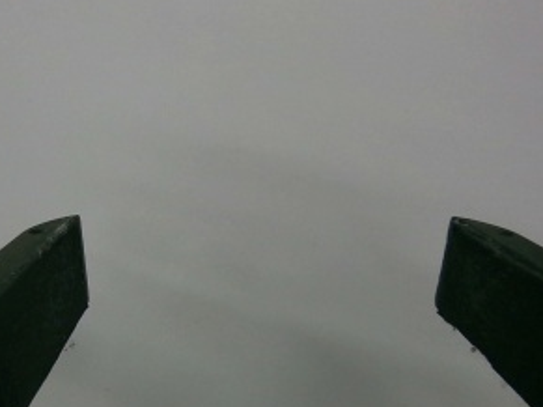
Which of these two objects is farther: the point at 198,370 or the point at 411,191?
the point at 411,191

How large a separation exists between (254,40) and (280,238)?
0.124 metres

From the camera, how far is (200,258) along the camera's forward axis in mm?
137

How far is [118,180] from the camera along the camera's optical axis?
0.495ft

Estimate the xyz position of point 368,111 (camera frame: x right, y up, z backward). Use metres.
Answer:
(0.045, 0.043, -0.197)

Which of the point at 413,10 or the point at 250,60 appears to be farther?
the point at 413,10

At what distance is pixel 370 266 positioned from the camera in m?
0.146

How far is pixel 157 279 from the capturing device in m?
0.130

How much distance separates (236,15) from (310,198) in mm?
132

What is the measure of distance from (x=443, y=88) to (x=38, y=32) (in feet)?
0.689

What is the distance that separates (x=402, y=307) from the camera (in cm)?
13.9

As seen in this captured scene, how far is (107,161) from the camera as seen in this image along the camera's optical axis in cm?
15.5

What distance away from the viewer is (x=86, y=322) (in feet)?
0.386

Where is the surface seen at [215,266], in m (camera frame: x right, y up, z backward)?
(-0.019, -0.021, -0.136)

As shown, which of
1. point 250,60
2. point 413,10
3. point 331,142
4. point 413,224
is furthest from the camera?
point 413,10

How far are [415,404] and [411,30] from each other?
20.6cm

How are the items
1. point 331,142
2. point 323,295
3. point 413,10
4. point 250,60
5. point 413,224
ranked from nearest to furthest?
point 323,295, point 413,224, point 331,142, point 250,60, point 413,10

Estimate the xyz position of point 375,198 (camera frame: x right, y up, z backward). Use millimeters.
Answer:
(40, 2, -165)

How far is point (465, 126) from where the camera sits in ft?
0.659

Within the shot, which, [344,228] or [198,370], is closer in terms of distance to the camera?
[198,370]

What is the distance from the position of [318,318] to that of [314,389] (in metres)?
0.022

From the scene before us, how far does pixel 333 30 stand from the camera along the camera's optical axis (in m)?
0.236

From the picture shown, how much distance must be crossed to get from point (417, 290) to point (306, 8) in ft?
0.596
